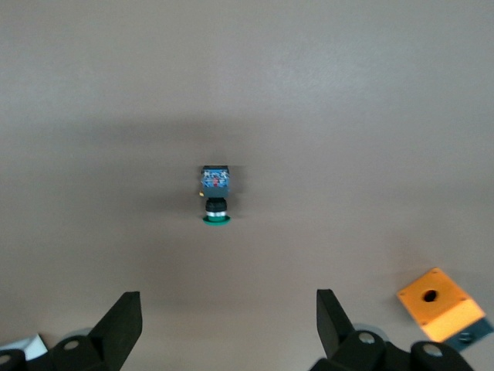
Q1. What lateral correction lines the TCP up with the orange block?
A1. right 26.6 cm

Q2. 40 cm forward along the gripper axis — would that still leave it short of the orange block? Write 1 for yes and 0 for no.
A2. 0

